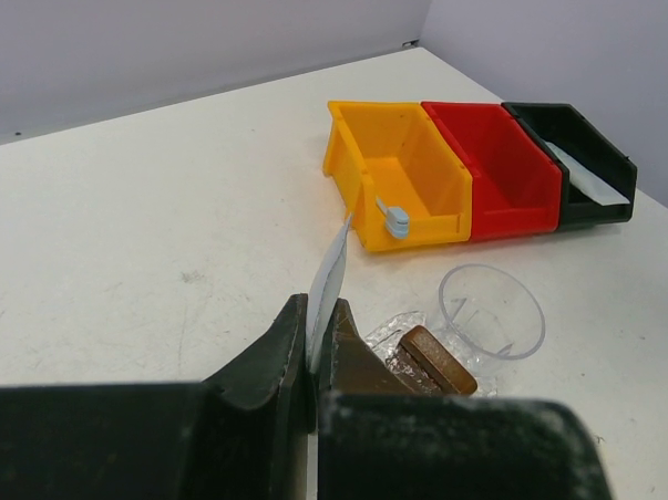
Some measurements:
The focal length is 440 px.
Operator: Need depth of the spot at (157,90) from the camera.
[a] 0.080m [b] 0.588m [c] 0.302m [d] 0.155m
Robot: b
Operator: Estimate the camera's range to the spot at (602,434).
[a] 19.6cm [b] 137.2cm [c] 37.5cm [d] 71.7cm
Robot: c
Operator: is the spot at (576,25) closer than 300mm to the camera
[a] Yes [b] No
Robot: b
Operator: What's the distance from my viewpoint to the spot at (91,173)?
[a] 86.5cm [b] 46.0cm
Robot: b
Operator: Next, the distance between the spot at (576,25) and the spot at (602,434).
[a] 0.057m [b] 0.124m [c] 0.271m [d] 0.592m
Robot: d
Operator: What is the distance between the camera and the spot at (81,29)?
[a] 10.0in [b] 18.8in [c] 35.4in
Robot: b
